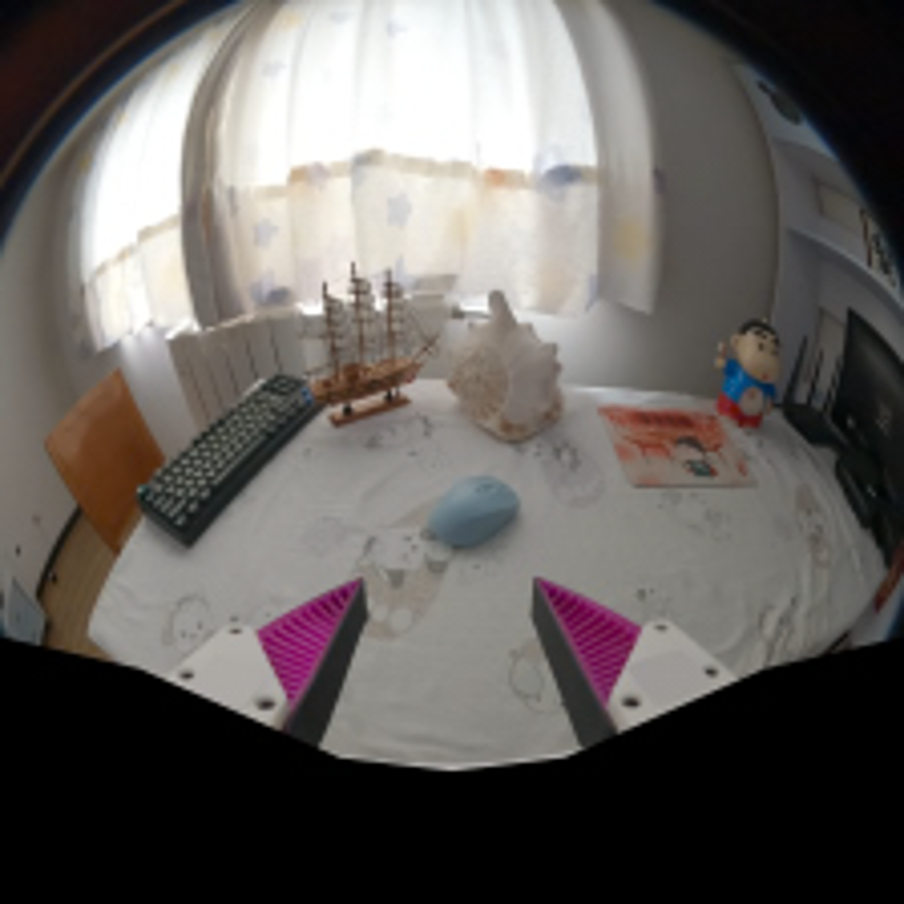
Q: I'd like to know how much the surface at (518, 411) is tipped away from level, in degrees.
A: About 81 degrees.
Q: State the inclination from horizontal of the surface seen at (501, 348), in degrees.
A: About 53 degrees.
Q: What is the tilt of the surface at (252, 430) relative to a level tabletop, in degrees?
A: About 9 degrees.
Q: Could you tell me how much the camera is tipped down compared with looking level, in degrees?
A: About 38 degrees.
